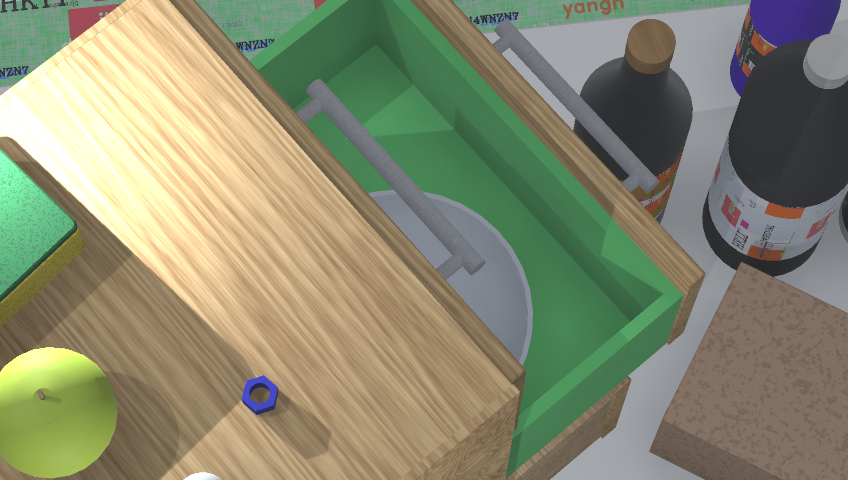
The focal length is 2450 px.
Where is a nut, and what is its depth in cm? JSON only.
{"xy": [258, 384], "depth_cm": 120.5}
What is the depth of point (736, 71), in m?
1.806
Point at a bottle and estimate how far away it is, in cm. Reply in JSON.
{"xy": [782, 159], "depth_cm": 156.2}
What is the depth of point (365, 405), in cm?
120.8
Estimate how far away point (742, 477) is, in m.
1.681
